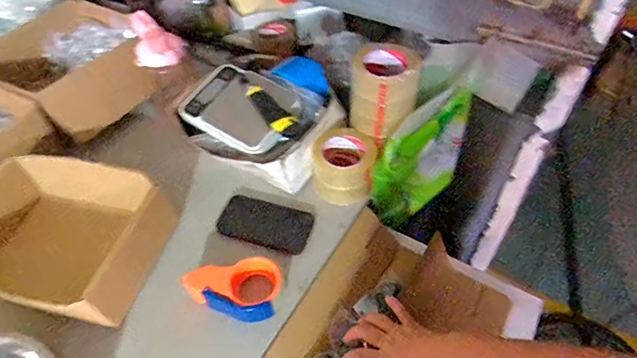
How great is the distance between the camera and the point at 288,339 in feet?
2.060

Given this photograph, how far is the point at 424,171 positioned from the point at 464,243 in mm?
197

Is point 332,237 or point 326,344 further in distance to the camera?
point 332,237

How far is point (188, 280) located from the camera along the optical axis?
0.620 meters

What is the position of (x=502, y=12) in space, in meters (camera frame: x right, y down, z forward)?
(0.240, -0.217, 0.543)

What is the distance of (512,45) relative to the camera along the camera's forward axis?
57.7 centimetres

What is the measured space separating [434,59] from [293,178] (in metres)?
0.315

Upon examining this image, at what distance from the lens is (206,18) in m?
1.095

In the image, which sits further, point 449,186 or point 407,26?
point 449,186

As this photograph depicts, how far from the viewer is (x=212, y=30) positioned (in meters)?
1.106

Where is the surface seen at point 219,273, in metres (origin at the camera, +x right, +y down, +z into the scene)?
(-0.148, 0.141, 0.623)

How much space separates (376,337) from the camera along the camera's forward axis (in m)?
0.583

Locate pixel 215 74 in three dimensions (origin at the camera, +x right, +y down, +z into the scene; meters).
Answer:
(-0.209, -0.211, 0.843)

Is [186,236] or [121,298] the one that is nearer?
[121,298]

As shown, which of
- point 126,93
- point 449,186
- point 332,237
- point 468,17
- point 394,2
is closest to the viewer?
point 468,17

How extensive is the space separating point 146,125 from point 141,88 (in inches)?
8.01

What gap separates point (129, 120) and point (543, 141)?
79.3 cm

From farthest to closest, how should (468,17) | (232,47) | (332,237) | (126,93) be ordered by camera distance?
(232,47)
(126,93)
(332,237)
(468,17)

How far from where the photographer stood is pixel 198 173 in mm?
754

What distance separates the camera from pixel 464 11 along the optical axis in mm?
579

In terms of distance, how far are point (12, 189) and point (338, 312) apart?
0.615 meters

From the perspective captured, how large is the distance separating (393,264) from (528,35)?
0.407 m

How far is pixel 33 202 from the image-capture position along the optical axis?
2.342 ft
